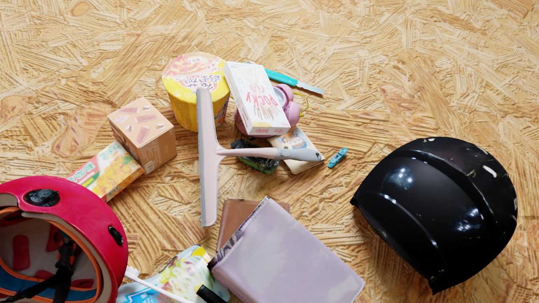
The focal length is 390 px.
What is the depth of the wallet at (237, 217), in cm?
67.4
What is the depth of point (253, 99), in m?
0.709
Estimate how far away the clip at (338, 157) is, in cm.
79.0
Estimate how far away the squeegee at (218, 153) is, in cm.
70.3
